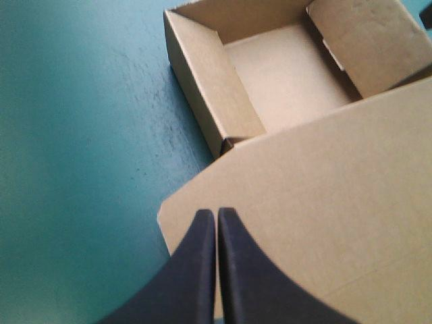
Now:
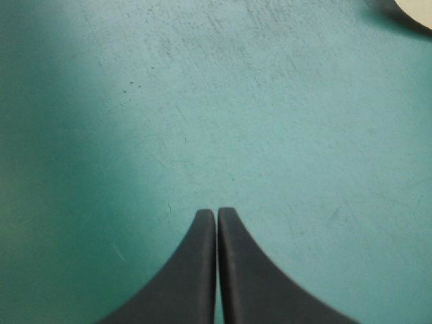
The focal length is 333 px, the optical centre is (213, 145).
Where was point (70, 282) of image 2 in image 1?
out of view
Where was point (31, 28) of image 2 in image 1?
[51, 107]
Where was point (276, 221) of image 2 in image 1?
hidden
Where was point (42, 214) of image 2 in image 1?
[64, 293]
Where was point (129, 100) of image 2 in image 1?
[135, 187]
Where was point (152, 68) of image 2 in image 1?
[156, 156]
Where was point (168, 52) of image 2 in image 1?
[170, 141]
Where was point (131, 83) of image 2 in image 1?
[137, 170]
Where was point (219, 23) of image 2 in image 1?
hidden
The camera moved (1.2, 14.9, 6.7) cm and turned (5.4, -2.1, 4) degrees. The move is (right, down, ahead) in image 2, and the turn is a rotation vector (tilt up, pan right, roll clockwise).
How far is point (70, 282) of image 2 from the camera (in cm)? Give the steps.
Match in image 1: out of view, so can't triangulate
Depth ≈ 26.8 cm
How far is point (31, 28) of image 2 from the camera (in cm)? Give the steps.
Match in image 1: (51, 107)
Lens distortion: small
Corrected for the turn = (51, 107) rotated by (-5.4, 2.1, -4) degrees = (65, 150)
Disparity in y = 150 - 28 = 122 px
Pixels from centre = 150 - 145 = 5 px
Depth = (focal length * move down - pixels from centre * move ahead) / disparity = (333 * 14.9 - 5 * 6.7) / 122 = (4961.7 - 33.5) / 122 = 4928.2 / 122 = 40.4 cm
